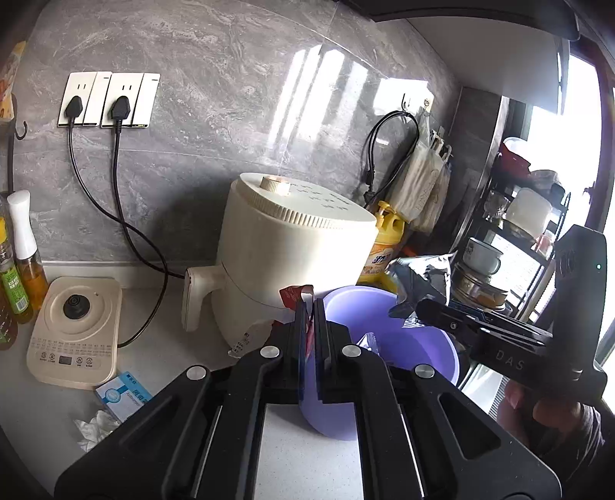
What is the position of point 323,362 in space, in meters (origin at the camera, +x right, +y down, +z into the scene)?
(0.006, 0.040, 0.075)

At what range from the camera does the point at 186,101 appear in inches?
11.36

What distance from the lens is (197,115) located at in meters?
0.311

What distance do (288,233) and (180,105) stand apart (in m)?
0.280

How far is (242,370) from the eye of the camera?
0.065 meters

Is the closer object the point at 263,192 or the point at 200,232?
the point at 263,192

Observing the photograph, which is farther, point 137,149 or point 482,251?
point 482,251

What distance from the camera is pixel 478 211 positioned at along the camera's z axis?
585mm

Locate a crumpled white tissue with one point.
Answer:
(94, 427)

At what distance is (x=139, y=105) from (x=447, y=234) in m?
0.861

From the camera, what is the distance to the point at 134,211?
329 millimetres

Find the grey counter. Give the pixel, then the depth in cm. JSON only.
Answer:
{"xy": [169, 346], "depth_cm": 30.4}

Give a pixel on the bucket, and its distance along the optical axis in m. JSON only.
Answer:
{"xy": [431, 346], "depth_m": 0.284}

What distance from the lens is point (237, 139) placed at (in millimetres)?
371

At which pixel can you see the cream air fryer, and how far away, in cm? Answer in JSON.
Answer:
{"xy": [285, 246], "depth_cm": 25.1}

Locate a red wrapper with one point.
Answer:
(294, 296)

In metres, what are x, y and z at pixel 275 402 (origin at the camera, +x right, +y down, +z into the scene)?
(-0.010, 0.050, 0.064)

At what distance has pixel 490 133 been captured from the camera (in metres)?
0.546

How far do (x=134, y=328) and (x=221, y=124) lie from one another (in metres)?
0.372

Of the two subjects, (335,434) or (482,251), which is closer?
(335,434)

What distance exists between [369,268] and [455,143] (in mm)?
553

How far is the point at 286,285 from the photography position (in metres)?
0.271
